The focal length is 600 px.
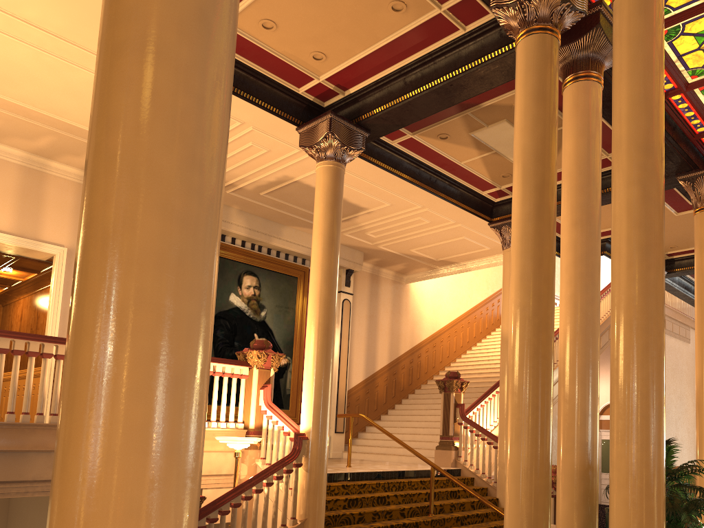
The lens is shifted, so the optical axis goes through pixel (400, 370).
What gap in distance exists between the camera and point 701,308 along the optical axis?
8.23m

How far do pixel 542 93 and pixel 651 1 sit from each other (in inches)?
36.3

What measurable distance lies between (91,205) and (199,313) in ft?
1.19

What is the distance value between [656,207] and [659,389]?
1.24 meters

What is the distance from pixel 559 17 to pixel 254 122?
4794 mm

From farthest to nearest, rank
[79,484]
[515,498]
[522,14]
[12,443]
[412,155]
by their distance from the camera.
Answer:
[412,155] > [12,443] > [522,14] > [515,498] > [79,484]

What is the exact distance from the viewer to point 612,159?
4.29m

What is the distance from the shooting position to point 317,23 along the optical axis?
19.9 ft

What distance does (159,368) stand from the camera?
144 cm

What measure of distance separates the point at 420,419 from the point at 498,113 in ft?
26.2

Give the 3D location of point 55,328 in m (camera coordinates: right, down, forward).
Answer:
(-5.53, -0.67, 9.60)

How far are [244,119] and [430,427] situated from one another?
306 inches

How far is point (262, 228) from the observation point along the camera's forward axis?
11929mm

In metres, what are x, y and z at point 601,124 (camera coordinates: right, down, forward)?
(1.81, -2.24, 5.44)

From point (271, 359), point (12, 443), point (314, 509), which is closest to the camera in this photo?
point (12, 443)

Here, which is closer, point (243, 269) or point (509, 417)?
point (509, 417)

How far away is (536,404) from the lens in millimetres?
4473

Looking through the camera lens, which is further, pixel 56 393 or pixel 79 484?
pixel 56 393

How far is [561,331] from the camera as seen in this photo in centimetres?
529

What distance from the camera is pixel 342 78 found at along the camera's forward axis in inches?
274

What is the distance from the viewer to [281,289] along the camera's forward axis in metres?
12.7

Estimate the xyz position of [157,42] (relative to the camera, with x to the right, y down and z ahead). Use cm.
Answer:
(-61, -82, 149)

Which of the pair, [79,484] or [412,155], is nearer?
[79,484]
